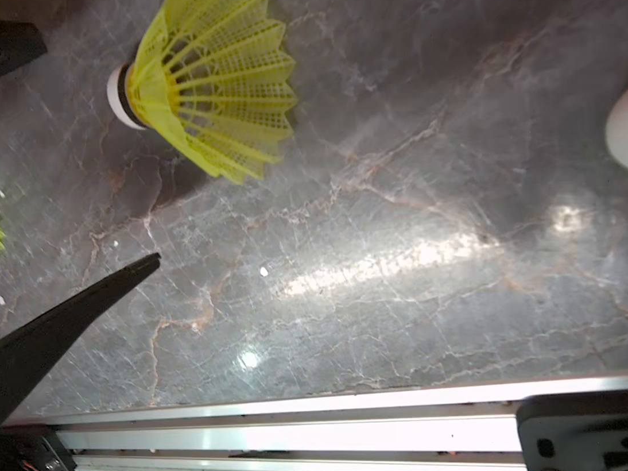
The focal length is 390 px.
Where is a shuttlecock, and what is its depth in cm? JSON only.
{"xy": [204, 88], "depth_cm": 16.9}
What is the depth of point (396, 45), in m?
0.14
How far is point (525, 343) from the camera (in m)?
0.17
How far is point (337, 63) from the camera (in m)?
0.15
